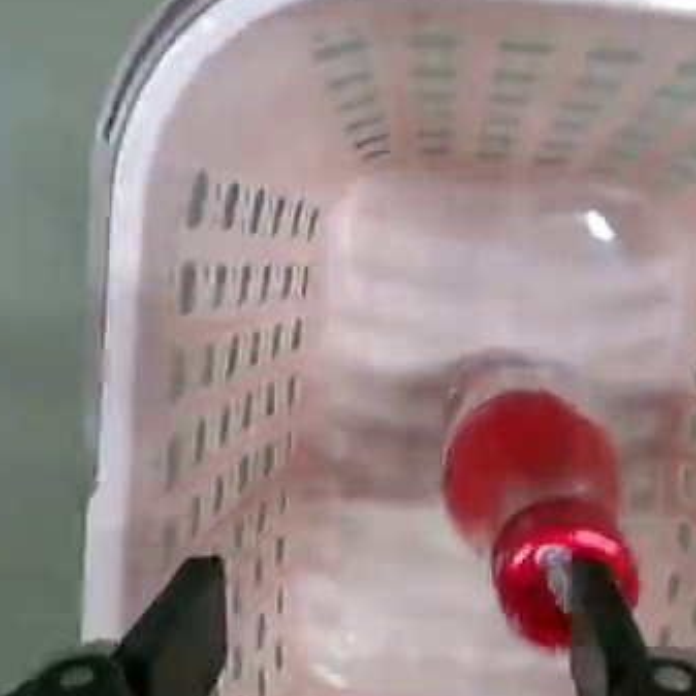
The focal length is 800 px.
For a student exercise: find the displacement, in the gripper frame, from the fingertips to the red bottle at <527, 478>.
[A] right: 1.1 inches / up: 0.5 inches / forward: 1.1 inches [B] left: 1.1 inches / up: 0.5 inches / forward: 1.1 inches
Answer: A
